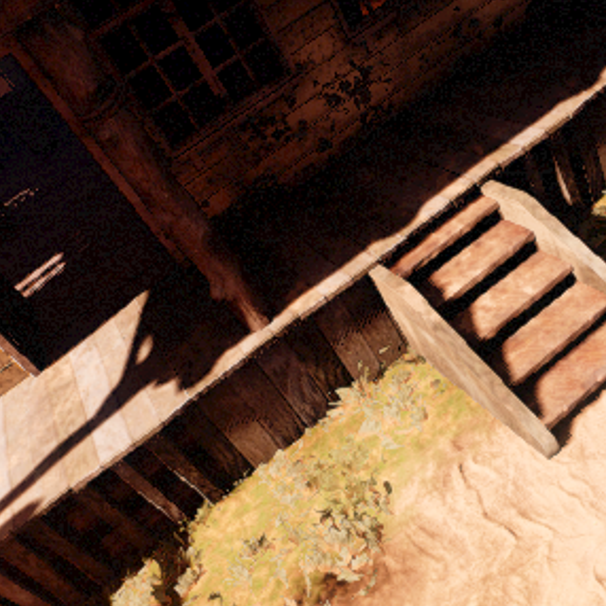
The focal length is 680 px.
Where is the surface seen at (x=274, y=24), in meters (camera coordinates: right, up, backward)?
(-0.19, 2.45, -6.30)

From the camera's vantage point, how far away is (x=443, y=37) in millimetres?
6942

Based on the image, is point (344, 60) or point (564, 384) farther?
point (344, 60)

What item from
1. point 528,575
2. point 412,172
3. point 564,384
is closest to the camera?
point 528,575

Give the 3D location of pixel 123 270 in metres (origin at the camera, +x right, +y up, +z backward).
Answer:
(-1.81, 0.32, -7.51)

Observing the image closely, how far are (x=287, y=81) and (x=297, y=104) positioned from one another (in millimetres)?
241

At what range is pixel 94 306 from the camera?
7145 millimetres

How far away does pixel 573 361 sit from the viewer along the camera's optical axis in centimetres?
452

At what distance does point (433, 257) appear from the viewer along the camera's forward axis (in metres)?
5.19

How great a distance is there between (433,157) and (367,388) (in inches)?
83.3

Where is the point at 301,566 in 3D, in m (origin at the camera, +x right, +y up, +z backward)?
(0.02, -1.80, -4.55)

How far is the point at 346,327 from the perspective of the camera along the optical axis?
214 inches

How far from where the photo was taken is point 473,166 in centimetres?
548

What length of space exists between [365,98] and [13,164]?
32.2 ft

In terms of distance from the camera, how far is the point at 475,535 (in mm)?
4085

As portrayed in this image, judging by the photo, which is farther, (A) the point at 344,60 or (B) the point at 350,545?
(A) the point at 344,60

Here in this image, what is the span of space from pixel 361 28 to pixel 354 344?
10.2 ft

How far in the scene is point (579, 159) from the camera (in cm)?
578

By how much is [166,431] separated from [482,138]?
357cm

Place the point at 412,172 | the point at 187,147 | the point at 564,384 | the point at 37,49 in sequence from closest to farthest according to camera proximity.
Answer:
the point at 37,49
the point at 564,384
the point at 412,172
the point at 187,147

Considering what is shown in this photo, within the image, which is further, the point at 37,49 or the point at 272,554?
the point at 272,554

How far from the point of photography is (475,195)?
5446mm

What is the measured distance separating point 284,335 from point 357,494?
1324 millimetres
